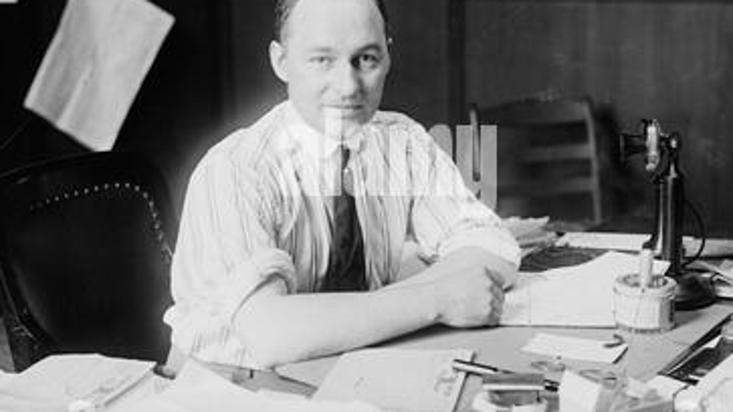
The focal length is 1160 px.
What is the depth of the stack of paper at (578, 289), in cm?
181.7
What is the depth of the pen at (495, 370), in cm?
149.2
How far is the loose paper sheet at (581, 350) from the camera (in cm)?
160.2
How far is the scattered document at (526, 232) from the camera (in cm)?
215.0
